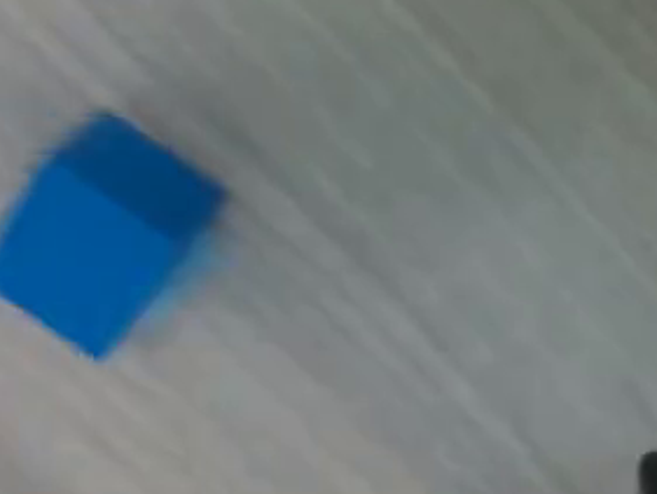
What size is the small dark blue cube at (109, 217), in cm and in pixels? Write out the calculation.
True span ≈ 3.4 cm
Edge pixels: (40, 320), (159, 146)
Span in pixels = sqrt((159 - 40)^2 + (320 - 146)^2) = 211 px
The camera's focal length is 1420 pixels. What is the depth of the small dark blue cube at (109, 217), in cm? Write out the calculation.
Depth = focal length * true span / span in pixels = 1420 * 3.4 / 211 = 22.9 cm
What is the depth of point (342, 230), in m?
0.25
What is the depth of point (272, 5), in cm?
23.8
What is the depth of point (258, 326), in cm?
25.3
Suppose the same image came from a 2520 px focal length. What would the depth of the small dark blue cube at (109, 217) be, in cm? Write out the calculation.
Depth = focal length * true span / span in pixels = 2520 * 3.4 / 211 = 40.6 cm
